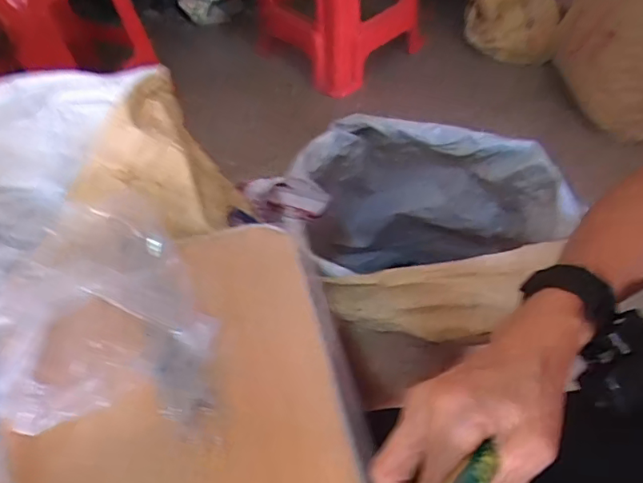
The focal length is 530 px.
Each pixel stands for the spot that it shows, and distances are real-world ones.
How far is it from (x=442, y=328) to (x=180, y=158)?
0.29 metres

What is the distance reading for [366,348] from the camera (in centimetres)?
67.1

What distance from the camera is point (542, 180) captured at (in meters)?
0.61

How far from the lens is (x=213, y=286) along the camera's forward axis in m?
0.44

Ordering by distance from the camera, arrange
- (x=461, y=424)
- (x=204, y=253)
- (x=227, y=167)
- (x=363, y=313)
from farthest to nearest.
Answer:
(x=227, y=167), (x=363, y=313), (x=204, y=253), (x=461, y=424)

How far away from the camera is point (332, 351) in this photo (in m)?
0.41

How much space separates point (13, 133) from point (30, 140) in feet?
0.06

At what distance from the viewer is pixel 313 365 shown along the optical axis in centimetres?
40.1

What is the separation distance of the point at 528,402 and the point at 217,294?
252 millimetres

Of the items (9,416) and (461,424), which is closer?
(461,424)

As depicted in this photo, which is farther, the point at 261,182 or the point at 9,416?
the point at 261,182

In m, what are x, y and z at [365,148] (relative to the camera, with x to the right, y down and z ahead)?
(0.063, -0.135, 0.766)

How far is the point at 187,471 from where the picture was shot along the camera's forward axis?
13.92 inches

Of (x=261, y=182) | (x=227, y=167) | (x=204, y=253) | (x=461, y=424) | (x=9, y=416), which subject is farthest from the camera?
(x=227, y=167)

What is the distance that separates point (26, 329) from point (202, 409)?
13.2 centimetres

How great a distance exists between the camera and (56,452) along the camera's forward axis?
1.142 ft

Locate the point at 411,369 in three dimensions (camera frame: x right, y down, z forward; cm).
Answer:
(11.6, 16.5, 67.7)

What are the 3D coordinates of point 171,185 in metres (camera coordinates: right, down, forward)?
(-0.134, -0.050, 0.471)

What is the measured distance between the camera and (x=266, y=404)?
38.1 cm

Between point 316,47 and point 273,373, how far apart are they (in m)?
1.64

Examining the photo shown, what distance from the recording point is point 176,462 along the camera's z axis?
0.36 metres

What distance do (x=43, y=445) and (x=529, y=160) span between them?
1.819ft

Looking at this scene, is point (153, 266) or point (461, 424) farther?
point (153, 266)
